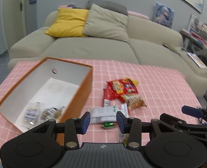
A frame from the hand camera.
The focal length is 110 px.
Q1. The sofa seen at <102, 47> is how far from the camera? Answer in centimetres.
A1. approximately 77.3 centimetres

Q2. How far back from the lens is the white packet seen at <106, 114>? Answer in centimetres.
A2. approximately 32.9 centimetres

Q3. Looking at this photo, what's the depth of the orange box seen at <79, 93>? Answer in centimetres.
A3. approximately 29.5 centimetres

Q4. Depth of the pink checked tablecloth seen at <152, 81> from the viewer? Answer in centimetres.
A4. approximately 54.5 centimetres

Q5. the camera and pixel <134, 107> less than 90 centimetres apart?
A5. yes

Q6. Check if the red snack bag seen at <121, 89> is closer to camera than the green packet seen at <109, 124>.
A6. no

